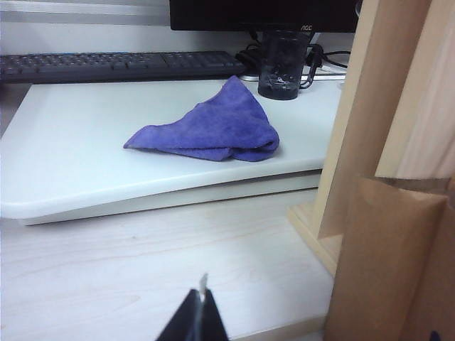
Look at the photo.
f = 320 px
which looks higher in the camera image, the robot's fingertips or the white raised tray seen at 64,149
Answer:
the white raised tray seen at 64,149
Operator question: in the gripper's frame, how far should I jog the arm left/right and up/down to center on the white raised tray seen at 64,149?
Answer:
18.0 cm left; 7.3 cm down
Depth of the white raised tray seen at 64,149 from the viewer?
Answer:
35.8 cm
